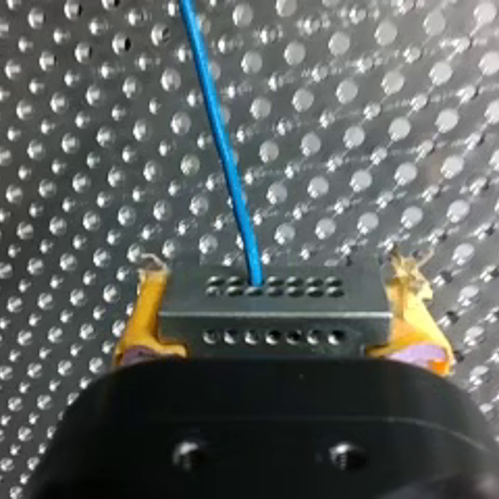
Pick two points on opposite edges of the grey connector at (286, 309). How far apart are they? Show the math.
Real size ≈ 4.3 cm
Endpoints: (156, 316), (387, 304)
Size in pixels = √((387 − 156)² + (316 − 304)²) = 231 px
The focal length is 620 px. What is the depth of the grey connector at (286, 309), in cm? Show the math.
Depth = focal length × real size / size in pixels = 620 × 4.3 / 231 = 11.5 cm
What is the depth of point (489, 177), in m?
0.270
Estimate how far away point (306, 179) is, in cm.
28.9
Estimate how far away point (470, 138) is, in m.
0.269
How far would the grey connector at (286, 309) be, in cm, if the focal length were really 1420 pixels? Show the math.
Depth = focal length × real size / size in pixels = 1420 × 4.3 / 231 = 26.4 cm
